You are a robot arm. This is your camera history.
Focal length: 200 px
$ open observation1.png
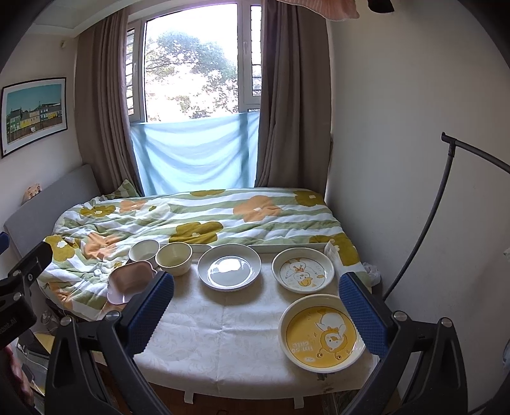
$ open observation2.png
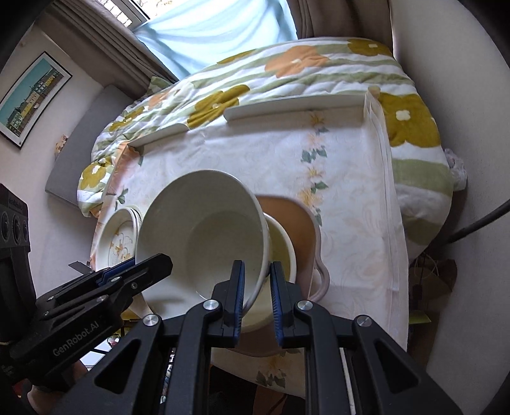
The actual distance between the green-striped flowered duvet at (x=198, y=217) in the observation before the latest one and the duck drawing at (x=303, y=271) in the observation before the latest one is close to 807 mm.
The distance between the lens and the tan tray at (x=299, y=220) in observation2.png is 168 mm.
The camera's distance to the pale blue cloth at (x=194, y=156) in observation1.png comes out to 1598 mm.
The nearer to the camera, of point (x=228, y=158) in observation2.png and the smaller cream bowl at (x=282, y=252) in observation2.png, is the smaller cream bowl at (x=282, y=252) in observation2.png.
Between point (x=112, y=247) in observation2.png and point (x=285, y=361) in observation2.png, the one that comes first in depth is point (x=285, y=361) in observation2.png.
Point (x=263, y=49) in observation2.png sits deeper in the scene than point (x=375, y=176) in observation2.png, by 560 mm.
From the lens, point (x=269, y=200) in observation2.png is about 185 mm away.
